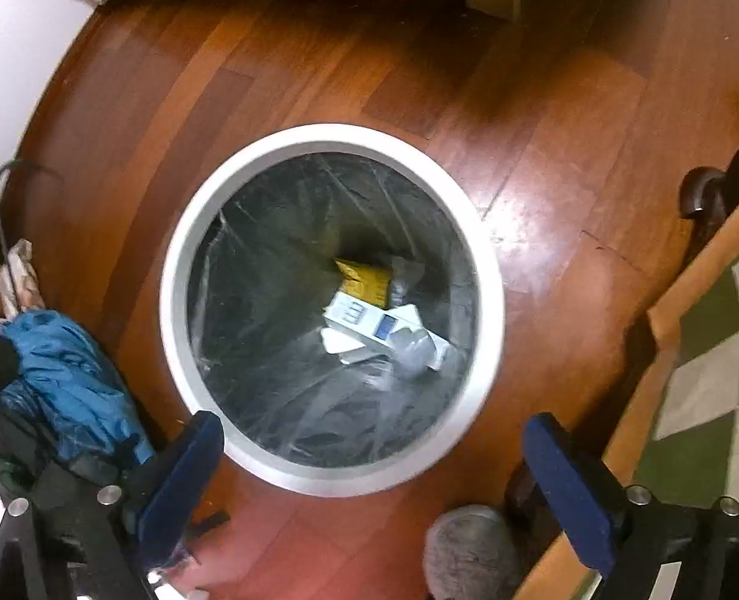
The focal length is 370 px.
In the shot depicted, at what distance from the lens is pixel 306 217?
1.107 ft

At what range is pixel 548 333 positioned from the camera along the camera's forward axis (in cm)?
43.5

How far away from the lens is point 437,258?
1.265 ft

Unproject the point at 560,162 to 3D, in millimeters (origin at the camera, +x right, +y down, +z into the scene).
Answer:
(256, -187, 436)

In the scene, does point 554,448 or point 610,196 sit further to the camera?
point 610,196

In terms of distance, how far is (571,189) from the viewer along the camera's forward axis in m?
0.431

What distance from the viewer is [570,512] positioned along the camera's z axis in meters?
0.072

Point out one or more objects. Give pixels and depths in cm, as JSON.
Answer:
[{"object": "yellow wrapper", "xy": [363, 279], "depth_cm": 44.1}, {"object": "white boxes", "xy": [368, 323], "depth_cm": 43.4}, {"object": "bin", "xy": [326, 134], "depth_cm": 22.6}, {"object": "grey slipper", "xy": [466, 552], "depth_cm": 38.4}]

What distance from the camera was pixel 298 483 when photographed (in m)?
0.232

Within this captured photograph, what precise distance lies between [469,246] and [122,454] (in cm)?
61.0

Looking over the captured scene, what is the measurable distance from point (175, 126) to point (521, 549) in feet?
3.146

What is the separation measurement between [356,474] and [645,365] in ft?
1.340

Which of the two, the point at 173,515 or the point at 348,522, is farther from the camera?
the point at 348,522

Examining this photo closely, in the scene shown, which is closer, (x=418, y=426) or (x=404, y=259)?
(x=418, y=426)

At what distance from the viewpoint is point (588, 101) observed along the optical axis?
0.422 meters

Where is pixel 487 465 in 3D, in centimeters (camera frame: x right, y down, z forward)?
(15.7, 22.0, 44.8)

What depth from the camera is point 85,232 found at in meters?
0.730

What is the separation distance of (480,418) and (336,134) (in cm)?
38.5
